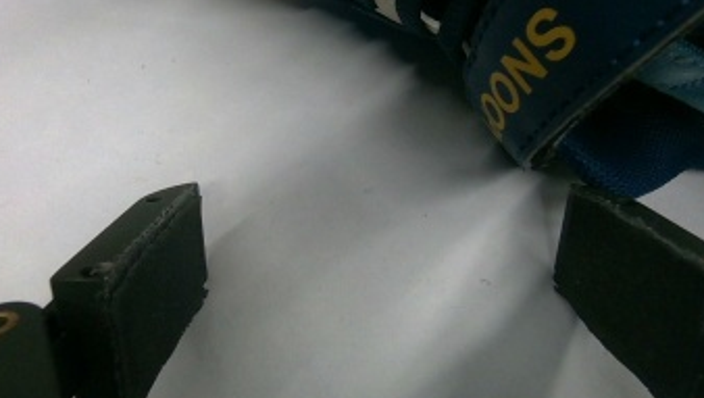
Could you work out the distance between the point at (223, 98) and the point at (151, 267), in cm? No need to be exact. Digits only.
9

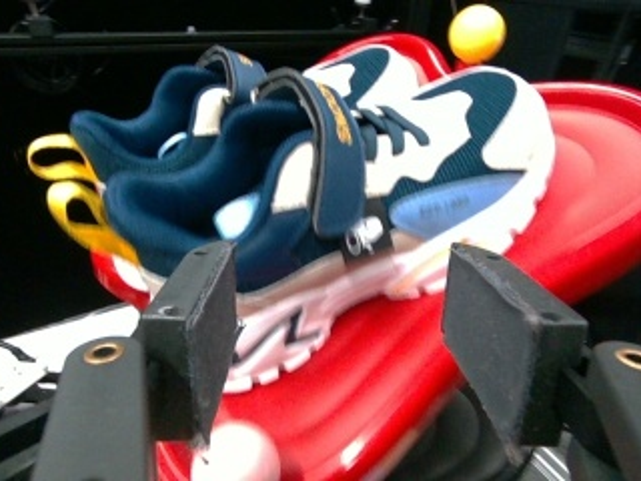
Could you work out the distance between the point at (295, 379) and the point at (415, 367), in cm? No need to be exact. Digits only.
6

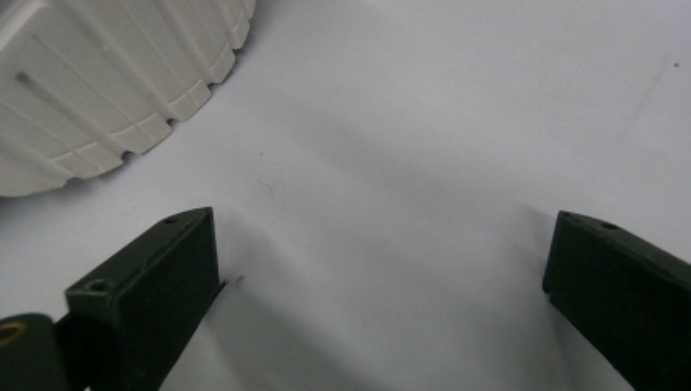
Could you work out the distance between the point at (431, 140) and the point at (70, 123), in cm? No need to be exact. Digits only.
14

